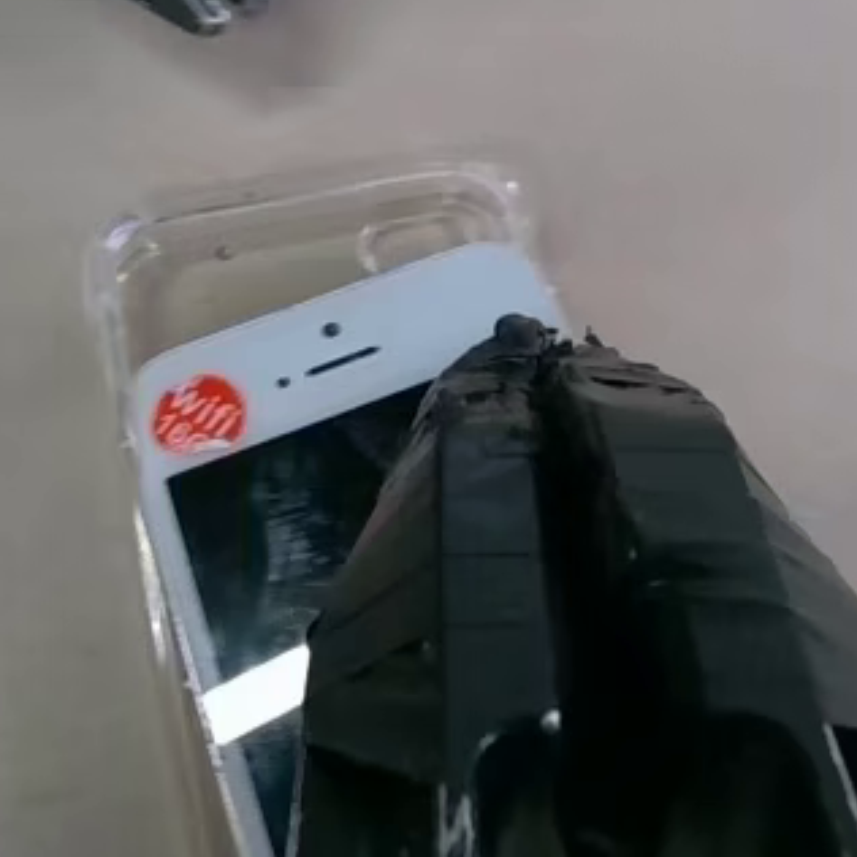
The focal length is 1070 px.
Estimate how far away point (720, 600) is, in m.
0.060
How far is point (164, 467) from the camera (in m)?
0.129
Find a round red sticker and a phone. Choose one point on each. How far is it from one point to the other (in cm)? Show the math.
Round red sticker: pixel (204, 413), depth ≈ 13.1 cm
Phone: pixel (269, 424), depth ≈ 13.1 cm
Gap in the image plane ≈ 0.8 cm
Depth gap = 13.1 − 13.1 = 0.0 cm
Straight-line distance = √(gap in the image plane² + depth gap²) = √(0.8² + 0.0²) = 0.8 cm
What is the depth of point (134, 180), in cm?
14.6
